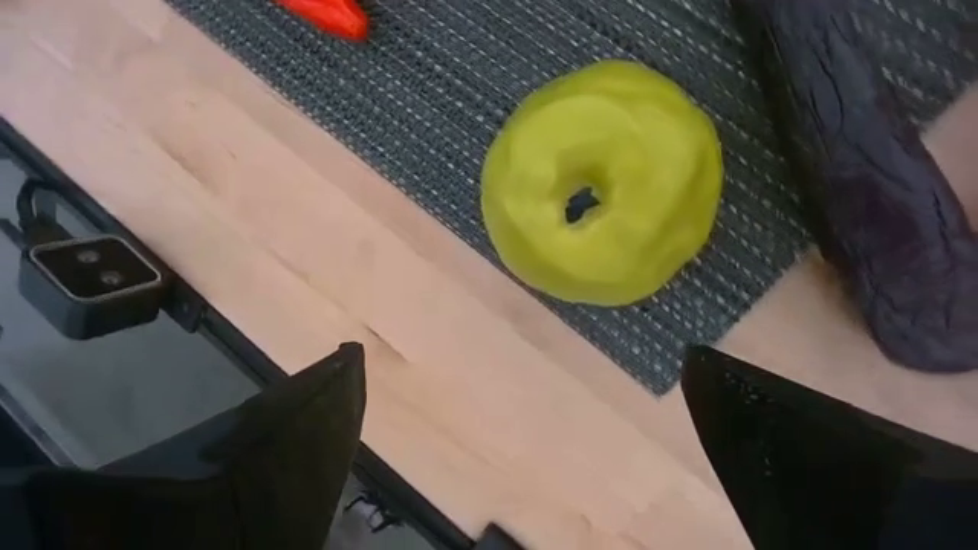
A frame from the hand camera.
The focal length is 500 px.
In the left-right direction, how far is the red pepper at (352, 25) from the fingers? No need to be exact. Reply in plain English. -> From here, 62 mm to the left.
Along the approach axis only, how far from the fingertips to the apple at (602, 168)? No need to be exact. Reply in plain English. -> 30 mm along the approach axis.
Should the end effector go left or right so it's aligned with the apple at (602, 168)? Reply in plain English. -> Right, no doubt.
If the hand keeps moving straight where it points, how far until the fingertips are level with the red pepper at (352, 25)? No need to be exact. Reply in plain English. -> Approx. 119 mm.
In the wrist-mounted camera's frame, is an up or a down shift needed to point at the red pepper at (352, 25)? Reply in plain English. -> Move up in the image.
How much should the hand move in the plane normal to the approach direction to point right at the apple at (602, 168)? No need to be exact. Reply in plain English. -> The gripper should go 19 mm to the right and 38 mm up.
